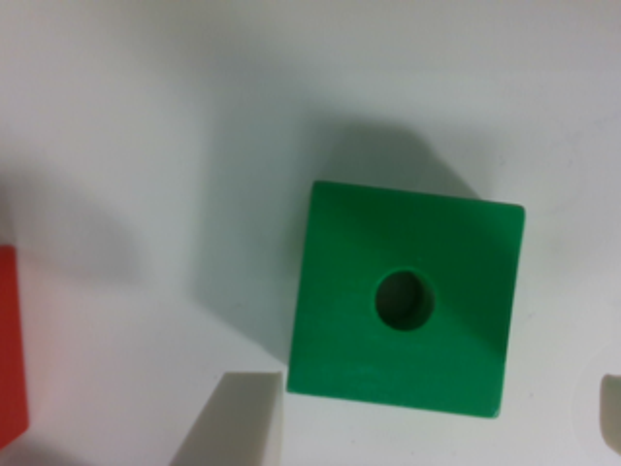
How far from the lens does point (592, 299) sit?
196 mm

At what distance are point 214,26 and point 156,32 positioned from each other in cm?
1.9

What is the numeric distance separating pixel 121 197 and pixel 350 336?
0.088 meters

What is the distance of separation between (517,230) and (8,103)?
162 millimetres

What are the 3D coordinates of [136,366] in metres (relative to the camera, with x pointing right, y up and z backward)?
(-0.057, -0.044, -0.195)

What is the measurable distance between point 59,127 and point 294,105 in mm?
76

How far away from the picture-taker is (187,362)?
0.195 meters

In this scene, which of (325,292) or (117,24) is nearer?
(325,292)

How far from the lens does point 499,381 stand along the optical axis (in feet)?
0.540

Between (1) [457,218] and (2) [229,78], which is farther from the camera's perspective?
(2) [229,78]

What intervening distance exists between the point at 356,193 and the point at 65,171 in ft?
0.319

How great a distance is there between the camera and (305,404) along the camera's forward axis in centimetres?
19.6

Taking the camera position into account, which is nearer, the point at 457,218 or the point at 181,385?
the point at 457,218

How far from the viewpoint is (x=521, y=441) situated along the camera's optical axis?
0.197 m

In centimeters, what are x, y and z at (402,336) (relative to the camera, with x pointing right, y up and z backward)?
(2.5, -2.9, -16.4)

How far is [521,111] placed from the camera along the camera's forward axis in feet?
0.640

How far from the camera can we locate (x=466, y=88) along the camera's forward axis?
19.5 cm

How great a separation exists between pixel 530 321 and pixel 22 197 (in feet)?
0.558

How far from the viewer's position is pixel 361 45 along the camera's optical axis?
19.4 cm

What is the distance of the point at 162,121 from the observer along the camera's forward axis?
194 mm

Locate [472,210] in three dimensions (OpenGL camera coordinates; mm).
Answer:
(44, 6, -164)
